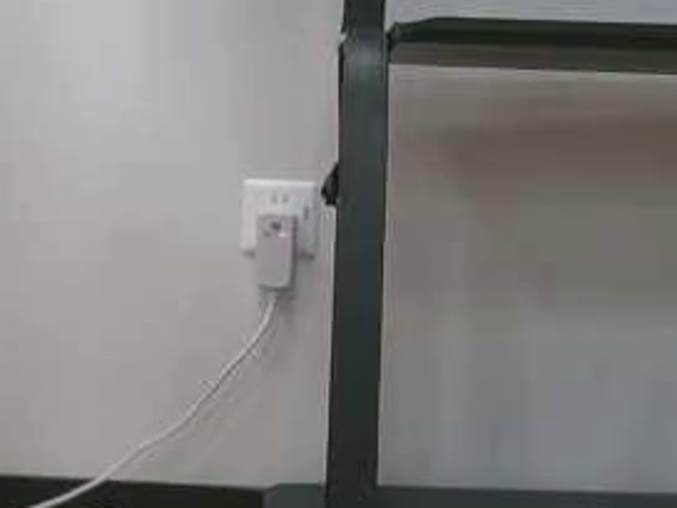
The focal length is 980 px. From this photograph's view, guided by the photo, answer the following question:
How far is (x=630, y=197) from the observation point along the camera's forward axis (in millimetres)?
1136

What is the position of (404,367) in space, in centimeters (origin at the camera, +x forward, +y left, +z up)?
(116.5, -7.8, -13.7)

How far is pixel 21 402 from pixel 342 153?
0.575 metres

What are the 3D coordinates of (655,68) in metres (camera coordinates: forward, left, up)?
(0.992, -0.315, 0.183)

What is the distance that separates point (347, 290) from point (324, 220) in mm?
296

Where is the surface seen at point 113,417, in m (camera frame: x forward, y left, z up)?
(1.181, 0.277, -0.201)

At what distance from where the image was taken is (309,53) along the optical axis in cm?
112.3

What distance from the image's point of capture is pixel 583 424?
117.1cm

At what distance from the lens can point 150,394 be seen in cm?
117.7

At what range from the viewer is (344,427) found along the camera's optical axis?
0.848 m

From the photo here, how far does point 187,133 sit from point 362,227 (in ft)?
1.177

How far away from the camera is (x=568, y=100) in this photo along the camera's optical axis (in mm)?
1123

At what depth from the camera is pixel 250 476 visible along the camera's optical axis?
118.7 centimetres

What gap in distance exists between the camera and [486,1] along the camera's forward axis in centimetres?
111.4

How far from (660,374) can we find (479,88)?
400 millimetres

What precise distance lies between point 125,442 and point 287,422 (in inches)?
7.96

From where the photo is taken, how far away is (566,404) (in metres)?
1.168

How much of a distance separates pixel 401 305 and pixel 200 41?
0.383 meters
